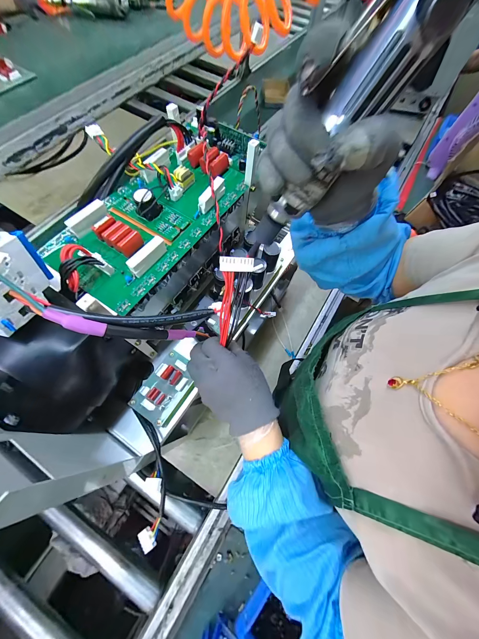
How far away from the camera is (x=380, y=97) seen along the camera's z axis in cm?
13.7

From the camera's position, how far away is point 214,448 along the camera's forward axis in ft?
1.892

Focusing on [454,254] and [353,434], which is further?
[454,254]

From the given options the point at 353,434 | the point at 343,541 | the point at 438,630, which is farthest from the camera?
the point at 343,541

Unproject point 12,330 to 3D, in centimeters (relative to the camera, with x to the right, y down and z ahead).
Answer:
(-18.8, 0.9, 19.3)

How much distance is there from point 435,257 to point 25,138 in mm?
671

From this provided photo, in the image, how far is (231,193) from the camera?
0.323 meters

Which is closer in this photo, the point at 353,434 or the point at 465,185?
the point at 353,434

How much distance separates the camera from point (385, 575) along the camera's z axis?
0.162 meters

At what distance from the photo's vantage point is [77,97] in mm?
451

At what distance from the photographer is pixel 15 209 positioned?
811mm

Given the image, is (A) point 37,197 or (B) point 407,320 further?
(A) point 37,197

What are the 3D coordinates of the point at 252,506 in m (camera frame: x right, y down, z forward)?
(0.013, 0.189, 0.236)

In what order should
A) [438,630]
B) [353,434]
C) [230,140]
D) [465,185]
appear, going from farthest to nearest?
[465,185], [230,140], [353,434], [438,630]

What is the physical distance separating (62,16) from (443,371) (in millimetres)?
1056

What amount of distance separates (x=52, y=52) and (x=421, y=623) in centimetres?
93.3

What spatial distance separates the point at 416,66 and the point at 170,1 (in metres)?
0.376

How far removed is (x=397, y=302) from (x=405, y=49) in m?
0.193

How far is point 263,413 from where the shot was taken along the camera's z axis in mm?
269

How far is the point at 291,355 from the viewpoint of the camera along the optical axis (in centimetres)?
67.1

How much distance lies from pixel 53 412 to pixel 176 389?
5.67 inches

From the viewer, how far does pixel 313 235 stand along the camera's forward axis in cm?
27.7

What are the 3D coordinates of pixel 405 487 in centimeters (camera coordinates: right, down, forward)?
(11.5, 11.7, 16.1)
